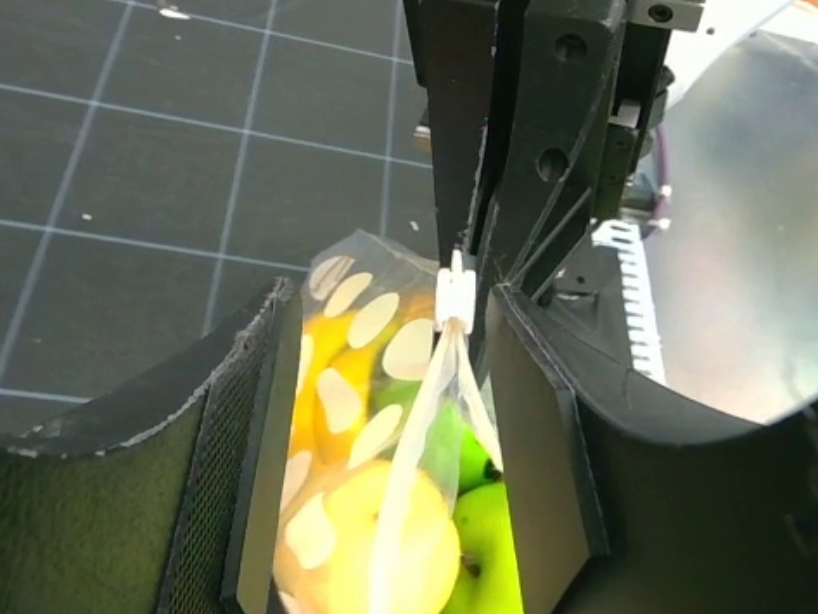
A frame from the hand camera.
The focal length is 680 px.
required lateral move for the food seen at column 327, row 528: Left
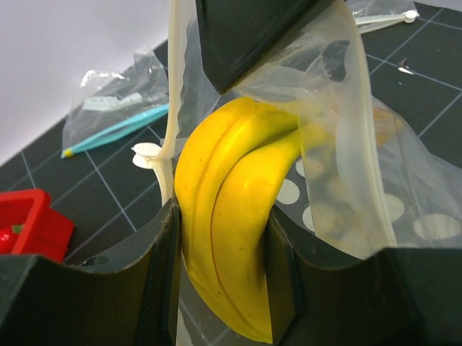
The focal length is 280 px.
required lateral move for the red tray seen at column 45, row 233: Left
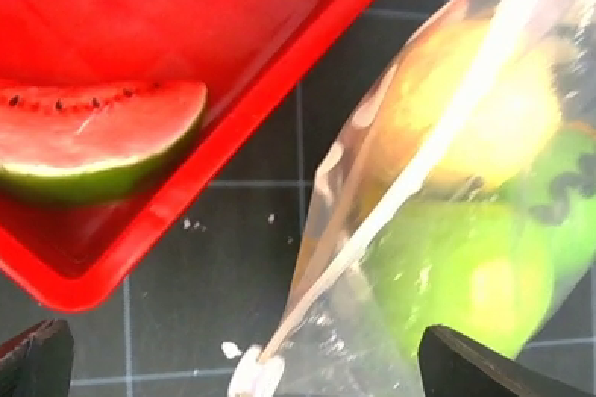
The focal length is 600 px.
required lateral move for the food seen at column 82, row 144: Left
